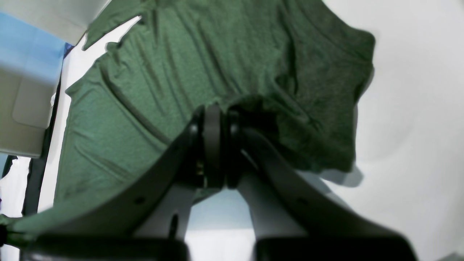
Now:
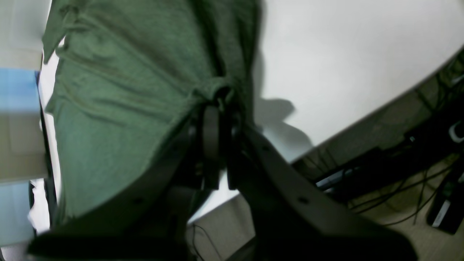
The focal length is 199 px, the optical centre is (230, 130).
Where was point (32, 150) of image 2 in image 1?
[34, 122]
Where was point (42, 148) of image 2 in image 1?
[46, 123]
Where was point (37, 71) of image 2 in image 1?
[71, 45]
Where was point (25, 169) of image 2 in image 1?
[17, 141]
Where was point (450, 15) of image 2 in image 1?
out of view
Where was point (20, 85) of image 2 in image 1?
[47, 52]
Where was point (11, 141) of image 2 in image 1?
[15, 106]
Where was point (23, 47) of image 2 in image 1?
[69, 20]
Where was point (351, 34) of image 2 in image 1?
out of view
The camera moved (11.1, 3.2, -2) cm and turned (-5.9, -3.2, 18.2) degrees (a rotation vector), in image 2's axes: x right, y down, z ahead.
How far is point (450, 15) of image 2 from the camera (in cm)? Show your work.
In image 1: out of view, so can't triangulate
Estimated depth ≈ 7.4 cm
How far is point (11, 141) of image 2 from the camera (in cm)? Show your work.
In image 1: (15, 106)
Lens distortion: too large to triangulate
Estimated depth ≈ 65.2 cm
